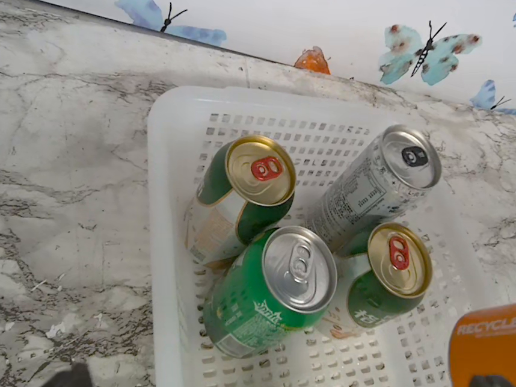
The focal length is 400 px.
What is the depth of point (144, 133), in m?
0.400
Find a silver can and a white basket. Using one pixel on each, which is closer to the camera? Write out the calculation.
Silver can: at (390, 177), depth ~ 29.2 cm
White basket: at (386, 370), depth ~ 37.2 cm
Depths: 29.2 < 37.2
Closer: silver can
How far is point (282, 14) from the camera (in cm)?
50.3
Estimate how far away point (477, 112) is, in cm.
66.0
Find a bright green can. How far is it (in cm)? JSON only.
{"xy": [273, 292], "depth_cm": 24.2}
